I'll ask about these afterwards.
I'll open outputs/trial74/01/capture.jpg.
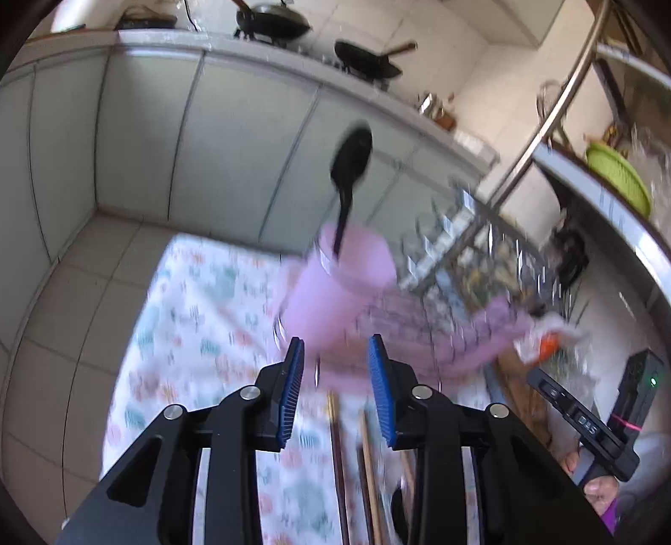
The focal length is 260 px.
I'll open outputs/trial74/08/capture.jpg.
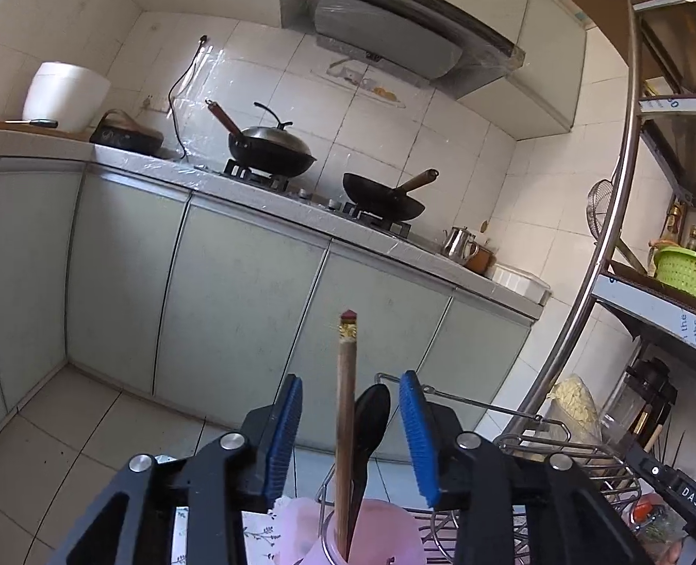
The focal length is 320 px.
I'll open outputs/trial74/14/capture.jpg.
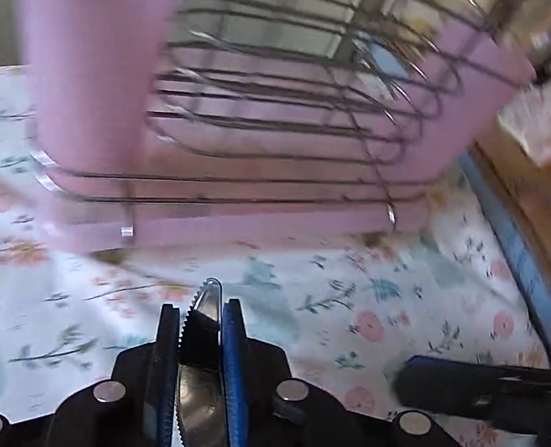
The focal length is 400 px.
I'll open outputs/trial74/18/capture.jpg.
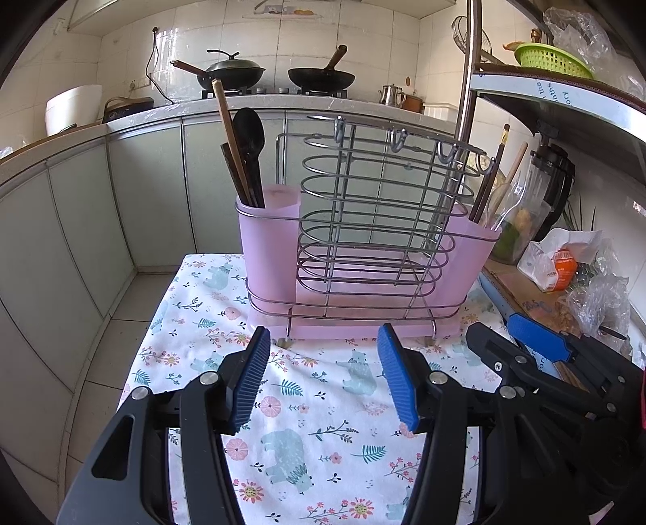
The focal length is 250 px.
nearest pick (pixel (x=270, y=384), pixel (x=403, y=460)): Pixel (x=403, y=460).
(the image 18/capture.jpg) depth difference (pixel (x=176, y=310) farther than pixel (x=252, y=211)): 9.5 cm.
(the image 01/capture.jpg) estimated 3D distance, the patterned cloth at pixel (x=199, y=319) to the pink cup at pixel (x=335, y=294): 16.6 cm.
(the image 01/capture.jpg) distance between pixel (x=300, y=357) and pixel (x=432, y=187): 103.3 cm.
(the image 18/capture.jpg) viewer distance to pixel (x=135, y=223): 86.2 cm.
